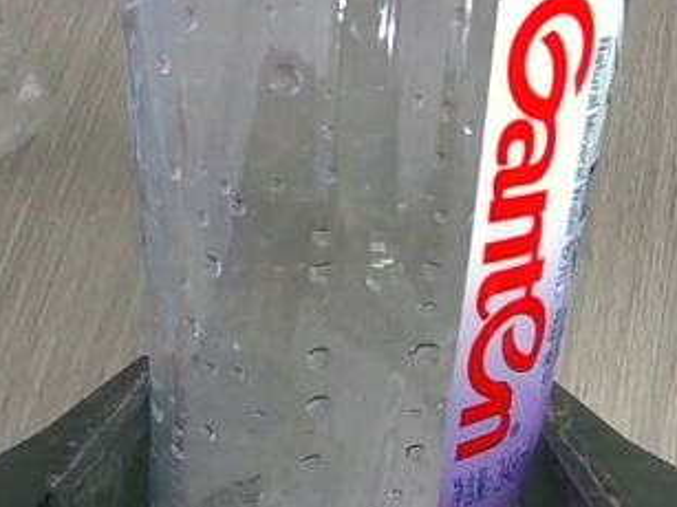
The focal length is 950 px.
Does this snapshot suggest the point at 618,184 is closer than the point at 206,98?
No

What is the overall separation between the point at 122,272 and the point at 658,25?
247 mm

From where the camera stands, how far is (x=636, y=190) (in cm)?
37.4

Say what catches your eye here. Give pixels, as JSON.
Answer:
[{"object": "clear Ganten bottle", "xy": [340, 173]}]

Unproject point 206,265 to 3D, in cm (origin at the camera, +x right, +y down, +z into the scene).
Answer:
(-1.3, 0.1, 9.7)

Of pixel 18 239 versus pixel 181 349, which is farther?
pixel 18 239

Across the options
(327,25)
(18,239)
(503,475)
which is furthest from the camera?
(18,239)

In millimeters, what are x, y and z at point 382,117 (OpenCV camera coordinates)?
(4, -12, 87)

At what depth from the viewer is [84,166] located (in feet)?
1.24

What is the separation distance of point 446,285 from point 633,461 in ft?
0.09

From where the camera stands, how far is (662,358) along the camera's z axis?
34.5cm

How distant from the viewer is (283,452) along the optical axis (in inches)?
3.96

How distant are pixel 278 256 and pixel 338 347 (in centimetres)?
1.1

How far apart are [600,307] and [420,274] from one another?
277 millimetres

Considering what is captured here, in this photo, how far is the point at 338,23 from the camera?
84 mm

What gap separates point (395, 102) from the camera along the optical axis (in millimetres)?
86

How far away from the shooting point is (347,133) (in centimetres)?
8.8

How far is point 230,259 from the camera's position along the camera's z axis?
95 millimetres
